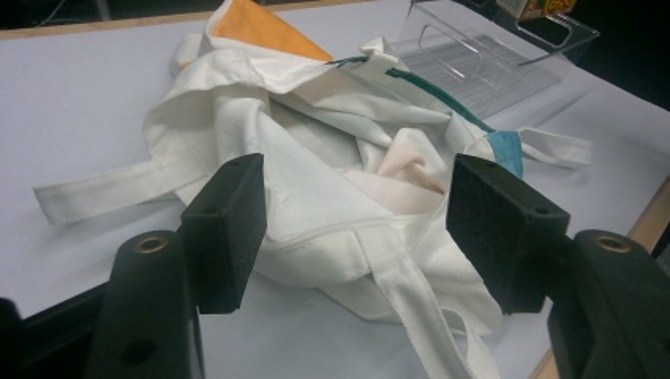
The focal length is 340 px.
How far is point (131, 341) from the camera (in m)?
0.05
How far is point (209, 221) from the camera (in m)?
0.07
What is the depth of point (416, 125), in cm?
32.7
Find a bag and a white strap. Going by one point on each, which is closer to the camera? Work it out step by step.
Bag: at (359, 133), depth ≈ 31.8 cm
White strap: at (75, 201), depth ≈ 19.3 cm
Compare the depths: 19.3 < 31.8
Closer to the camera: white strap
